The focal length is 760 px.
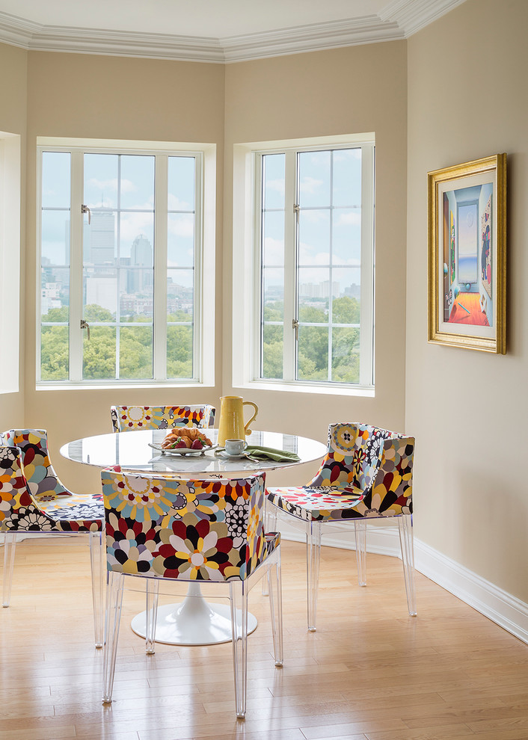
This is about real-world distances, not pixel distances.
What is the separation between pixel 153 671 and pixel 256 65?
11.0ft

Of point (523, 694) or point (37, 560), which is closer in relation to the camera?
point (523, 694)

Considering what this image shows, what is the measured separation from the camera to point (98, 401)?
4.46m

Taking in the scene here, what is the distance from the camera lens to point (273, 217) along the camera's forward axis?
4684 millimetres

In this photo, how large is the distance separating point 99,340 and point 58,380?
0.34m

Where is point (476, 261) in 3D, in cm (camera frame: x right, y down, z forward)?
(96, -49, 341)

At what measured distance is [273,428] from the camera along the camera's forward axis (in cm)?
454

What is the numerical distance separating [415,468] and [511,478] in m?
0.95

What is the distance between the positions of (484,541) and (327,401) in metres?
1.30

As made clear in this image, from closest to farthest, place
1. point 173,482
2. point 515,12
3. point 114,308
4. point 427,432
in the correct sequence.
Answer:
point 173,482
point 515,12
point 427,432
point 114,308

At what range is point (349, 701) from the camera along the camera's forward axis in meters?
2.57

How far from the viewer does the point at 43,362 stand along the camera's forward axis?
180 inches

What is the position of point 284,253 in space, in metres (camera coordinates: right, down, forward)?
(0.13, -0.71, 4.63)

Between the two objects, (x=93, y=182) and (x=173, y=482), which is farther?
(x=93, y=182)

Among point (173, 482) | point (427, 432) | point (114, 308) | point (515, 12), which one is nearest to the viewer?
point (173, 482)

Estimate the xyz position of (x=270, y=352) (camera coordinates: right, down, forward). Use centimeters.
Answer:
(4, -11, 474)

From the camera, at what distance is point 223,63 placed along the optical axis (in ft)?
14.8

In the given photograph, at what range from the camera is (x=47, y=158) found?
4.52m

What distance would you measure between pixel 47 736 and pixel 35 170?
3.12 m

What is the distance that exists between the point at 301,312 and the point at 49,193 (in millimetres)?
1668

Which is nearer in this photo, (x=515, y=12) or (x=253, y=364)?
(x=515, y=12)

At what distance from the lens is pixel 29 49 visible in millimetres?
4285

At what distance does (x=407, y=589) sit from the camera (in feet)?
11.0
